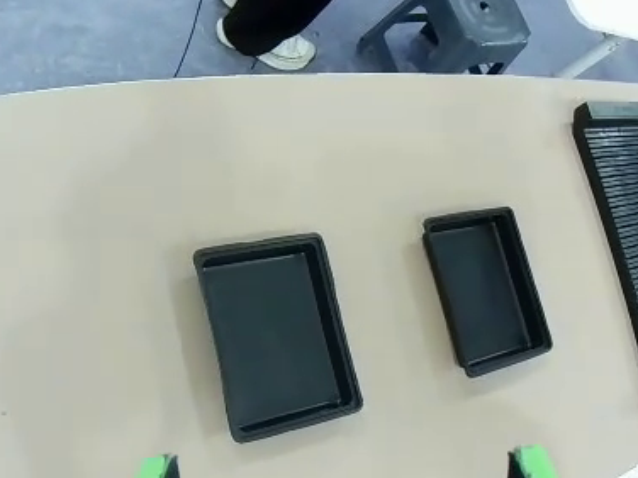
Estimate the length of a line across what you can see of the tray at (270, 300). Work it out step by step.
Real size ≈ 18.9 cm
Opposite edges: (254, 243), (299, 428)
Size in the image = √((299 - 254)² + (428 - 243)²) = 190 px
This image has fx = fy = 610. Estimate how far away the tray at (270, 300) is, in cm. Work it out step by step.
Distance = focal length · real size / size in the image = 610 · 18.9 / 190 = 60.7 cm
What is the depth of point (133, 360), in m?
0.56
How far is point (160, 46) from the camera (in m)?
1.56
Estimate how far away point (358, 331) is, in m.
0.66
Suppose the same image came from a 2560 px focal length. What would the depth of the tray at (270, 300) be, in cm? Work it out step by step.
Distance = focal length · real size / size in the image = 2560 · 18.9 / 190 = 254.7 cm
